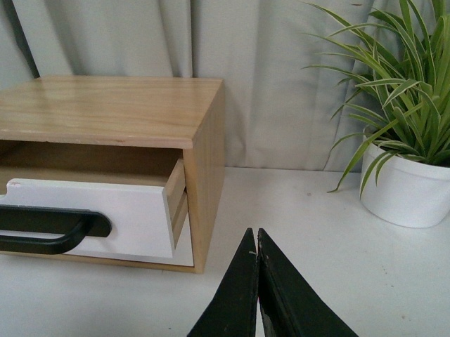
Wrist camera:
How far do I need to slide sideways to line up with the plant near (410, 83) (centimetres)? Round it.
18 centimetres right, approximately.
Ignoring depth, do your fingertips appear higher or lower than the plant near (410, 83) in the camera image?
In the camera image, the fingertips appear lower than the plant near (410, 83).
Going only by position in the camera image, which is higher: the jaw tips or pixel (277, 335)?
In the camera image, the jaw tips appear higher than pixel (277, 335).
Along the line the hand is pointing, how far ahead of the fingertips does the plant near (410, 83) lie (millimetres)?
About 211 millimetres.
